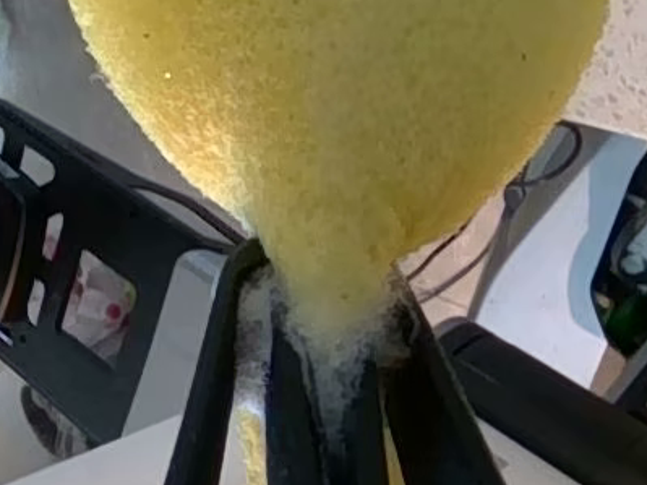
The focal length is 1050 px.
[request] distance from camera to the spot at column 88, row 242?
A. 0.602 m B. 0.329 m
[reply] A
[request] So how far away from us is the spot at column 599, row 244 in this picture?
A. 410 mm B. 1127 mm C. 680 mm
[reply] B
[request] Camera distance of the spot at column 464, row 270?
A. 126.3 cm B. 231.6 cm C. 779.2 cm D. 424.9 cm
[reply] A
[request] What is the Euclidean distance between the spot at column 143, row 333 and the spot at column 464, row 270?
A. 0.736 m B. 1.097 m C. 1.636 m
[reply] A
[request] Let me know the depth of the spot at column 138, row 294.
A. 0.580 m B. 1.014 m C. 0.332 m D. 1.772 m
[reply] A
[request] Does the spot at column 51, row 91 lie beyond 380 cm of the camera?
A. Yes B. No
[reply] B
